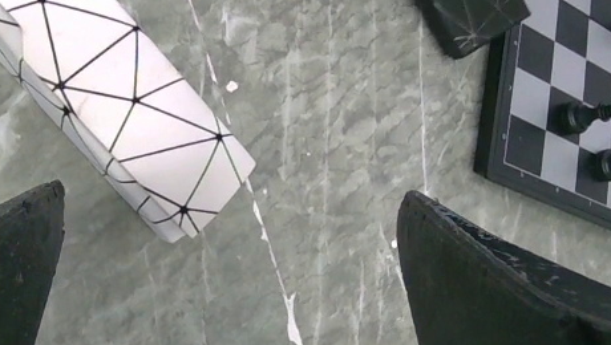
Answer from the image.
- the point at (142,77) camera distance (cm): 25.1
- the point at (52,255) distance to camera (cm): 13.8
- z offset the point at (581,19) from the point at (417,84) (cm): 6.6
